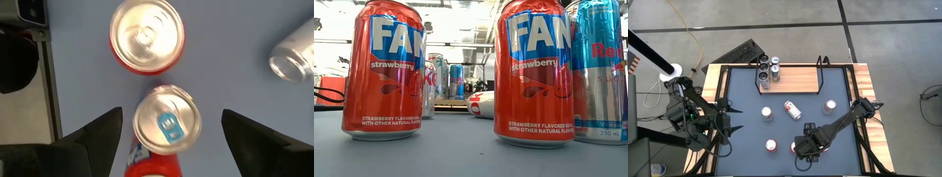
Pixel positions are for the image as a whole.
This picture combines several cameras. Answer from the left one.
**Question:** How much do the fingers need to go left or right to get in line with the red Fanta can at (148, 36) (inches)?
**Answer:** About 0.8 in to the left, I think.

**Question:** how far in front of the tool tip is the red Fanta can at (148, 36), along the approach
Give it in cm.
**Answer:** That'd be 3.8 cm.

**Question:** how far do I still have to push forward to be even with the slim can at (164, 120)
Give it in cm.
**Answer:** About 1.8 cm.

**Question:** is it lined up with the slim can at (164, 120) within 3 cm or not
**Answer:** Yes.

